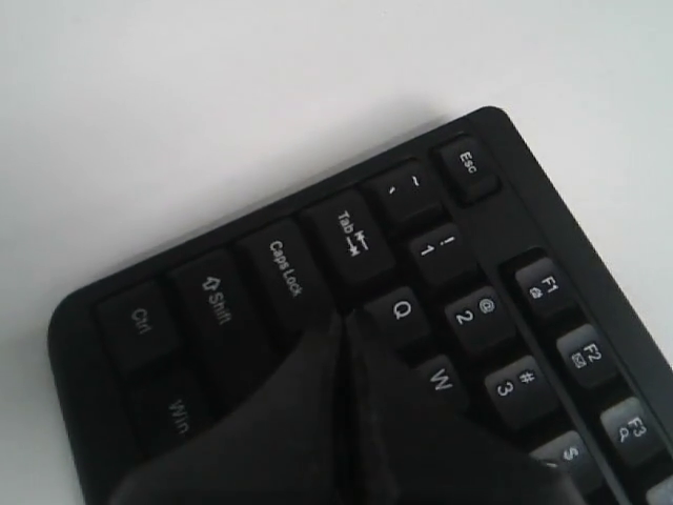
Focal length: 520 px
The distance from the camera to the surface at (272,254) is 5.2 in.
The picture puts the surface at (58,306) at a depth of 5.3 in.
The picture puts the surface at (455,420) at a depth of 2.8 in.
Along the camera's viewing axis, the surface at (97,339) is 5.1 in out.
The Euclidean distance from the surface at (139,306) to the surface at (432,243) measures 3.0 in.
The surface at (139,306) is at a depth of 5.1 in.
